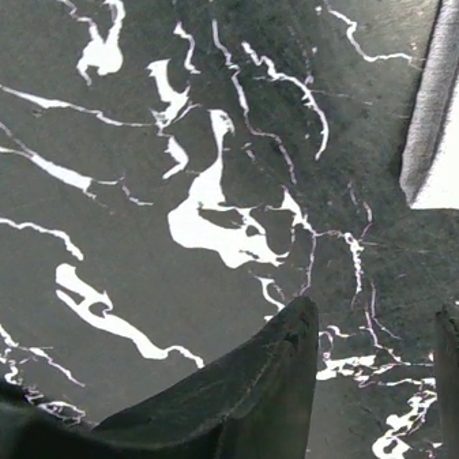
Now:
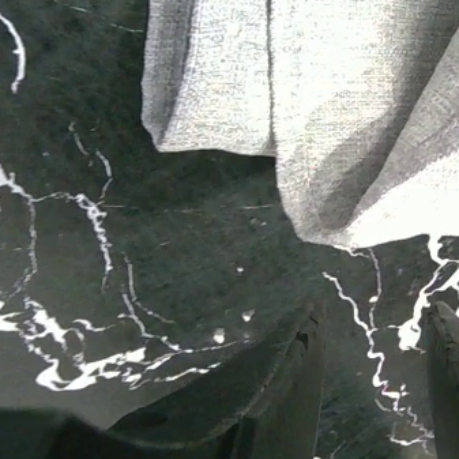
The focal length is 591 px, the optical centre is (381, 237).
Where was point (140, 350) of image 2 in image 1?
[371, 357]
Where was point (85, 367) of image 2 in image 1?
[329, 363]
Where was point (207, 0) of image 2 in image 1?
out of view
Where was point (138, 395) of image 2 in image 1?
[364, 393]
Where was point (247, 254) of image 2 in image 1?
out of view
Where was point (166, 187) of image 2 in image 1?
[409, 232]
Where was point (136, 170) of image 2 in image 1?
[390, 218]
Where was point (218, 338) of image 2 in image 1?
[431, 357]
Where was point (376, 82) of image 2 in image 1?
out of view
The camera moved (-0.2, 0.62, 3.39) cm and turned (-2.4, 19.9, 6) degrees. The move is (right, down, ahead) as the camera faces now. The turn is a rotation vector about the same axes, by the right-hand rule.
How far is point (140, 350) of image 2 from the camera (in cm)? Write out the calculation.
Same point in image 1: (371, 357)
Lens distortion: small
Corrected for the turn = (371, 357) rotated by (2.4, -19.9, -6) degrees = (170, 350)
Shift in x = 170 − 140 = 30 px
Pixels from centre = 170 − 381 = -211 px
Depth = (focal length × move right − pixels from centre × move ahead) ÷ shift = (591 × (-0.2) − (-211) × 3.39) ÷ 30 = (-118.2 − (-715.29)) ÷ 30 = 597.09 ÷ 30 = 19.9 cm
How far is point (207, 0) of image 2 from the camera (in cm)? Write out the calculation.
Same point in image 1: out of view, so can't triangulate
Depth ≈ 12.5 cm
